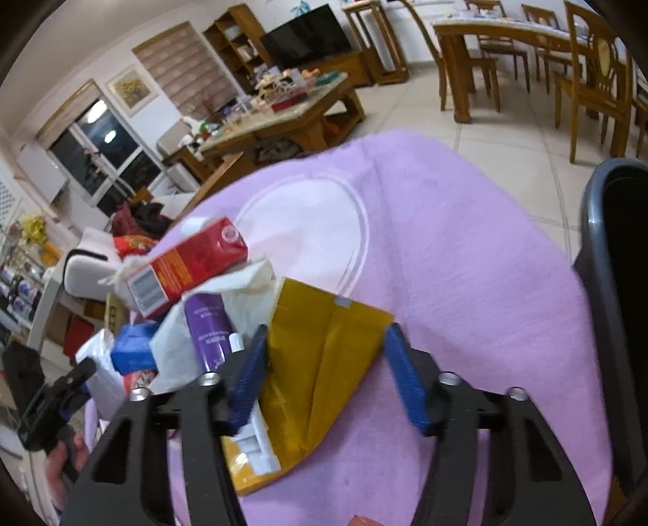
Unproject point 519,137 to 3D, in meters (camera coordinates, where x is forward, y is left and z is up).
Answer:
(1.167, -1.339, 0.923)

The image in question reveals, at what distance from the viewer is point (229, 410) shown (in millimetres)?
65

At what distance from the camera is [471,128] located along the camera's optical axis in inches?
55.09

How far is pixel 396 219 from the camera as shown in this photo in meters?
0.208

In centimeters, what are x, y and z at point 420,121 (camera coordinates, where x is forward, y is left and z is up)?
(166.8, -76.1, 120.4)

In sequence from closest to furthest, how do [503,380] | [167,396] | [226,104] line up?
[167,396] < [503,380] < [226,104]

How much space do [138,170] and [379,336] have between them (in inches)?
155.19

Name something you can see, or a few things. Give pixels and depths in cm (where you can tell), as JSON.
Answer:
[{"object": "red carton", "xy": [186, 267]}, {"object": "yellow padded envelope", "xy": [320, 364], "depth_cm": 11.6}]

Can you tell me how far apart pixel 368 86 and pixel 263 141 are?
186.2 centimetres

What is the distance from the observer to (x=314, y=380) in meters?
0.115

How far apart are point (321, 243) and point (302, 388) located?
13.9 cm

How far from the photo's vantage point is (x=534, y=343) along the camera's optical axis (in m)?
0.107

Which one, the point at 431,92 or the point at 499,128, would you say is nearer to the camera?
the point at 499,128

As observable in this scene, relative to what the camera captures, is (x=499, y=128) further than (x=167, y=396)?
Yes

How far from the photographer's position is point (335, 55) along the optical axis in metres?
2.348

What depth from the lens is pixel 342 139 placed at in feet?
5.988

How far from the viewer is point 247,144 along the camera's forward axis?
187.1 cm

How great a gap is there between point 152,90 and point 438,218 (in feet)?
13.937
